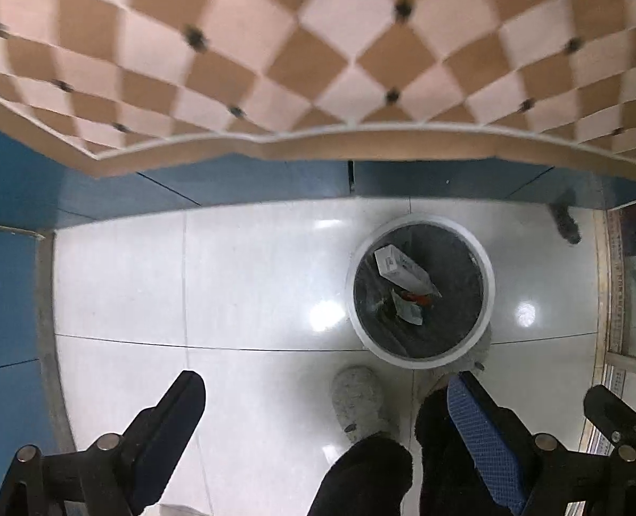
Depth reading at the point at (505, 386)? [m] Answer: 0.664 metres
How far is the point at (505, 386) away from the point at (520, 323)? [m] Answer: 0.162 metres
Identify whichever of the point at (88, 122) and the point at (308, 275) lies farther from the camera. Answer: the point at (308, 275)
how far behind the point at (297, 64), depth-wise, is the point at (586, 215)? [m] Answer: 0.485 metres
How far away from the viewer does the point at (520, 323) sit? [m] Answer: 0.676 metres
